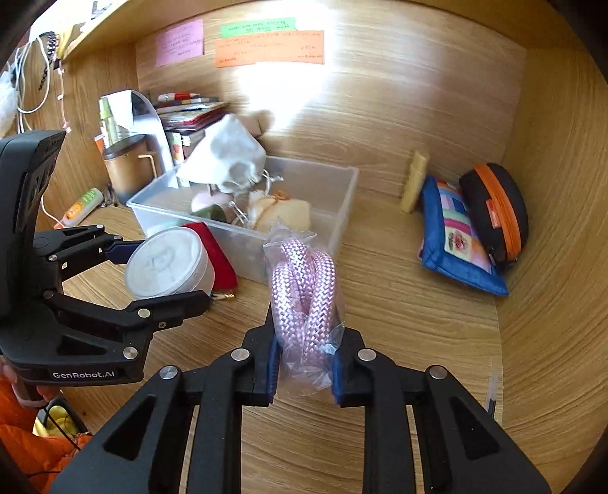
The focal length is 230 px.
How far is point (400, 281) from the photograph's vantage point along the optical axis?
257mm

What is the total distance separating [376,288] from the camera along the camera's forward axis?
0.820 feet

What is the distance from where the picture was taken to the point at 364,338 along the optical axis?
0.680ft

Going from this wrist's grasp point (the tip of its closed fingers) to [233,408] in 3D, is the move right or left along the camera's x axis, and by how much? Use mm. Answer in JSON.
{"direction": "left", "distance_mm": 19}

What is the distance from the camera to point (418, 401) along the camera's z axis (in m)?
0.06

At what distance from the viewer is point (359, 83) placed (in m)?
0.28

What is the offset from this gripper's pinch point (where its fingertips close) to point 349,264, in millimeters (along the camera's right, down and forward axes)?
(58, -23, 145)

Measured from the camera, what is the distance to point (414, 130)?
302 mm

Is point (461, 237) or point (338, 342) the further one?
point (461, 237)

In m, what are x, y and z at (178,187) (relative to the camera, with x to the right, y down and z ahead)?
(-0.184, -0.099, 0.312)

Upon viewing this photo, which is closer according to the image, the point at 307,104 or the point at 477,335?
the point at 477,335

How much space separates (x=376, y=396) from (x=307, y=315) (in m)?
0.04

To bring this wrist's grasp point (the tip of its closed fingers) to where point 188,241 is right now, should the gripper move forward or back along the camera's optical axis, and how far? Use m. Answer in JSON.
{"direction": "forward", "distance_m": 0.021}

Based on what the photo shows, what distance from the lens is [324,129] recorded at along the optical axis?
35.6 centimetres

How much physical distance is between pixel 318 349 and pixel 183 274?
9.6 cm

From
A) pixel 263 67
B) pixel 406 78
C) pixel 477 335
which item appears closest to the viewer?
pixel 477 335

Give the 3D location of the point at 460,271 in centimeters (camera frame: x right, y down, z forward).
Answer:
(17.3, 2.0, 21.0)

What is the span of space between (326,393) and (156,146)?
45.3cm

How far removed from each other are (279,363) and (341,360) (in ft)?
0.08

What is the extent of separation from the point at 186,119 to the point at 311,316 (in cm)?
37.2

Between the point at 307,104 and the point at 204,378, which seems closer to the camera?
the point at 204,378

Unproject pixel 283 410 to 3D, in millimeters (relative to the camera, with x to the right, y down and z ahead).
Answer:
(-13, 127, 158)

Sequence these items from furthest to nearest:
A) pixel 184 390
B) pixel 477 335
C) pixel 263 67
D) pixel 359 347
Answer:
pixel 263 67 > pixel 477 335 > pixel 359 347 > pixel 184 390

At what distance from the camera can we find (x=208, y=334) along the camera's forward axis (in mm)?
203

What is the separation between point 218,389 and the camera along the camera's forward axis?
0.189ft

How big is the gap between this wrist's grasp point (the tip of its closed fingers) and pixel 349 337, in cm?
4.6

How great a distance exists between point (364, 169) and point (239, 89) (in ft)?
0.91
